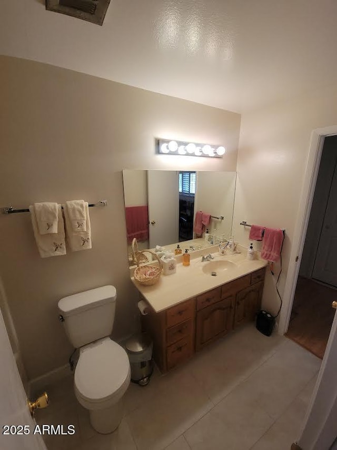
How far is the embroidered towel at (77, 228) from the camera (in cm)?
135.3
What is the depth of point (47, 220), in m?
1.220
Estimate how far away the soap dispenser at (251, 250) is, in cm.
208.0
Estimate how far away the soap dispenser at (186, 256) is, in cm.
195.5
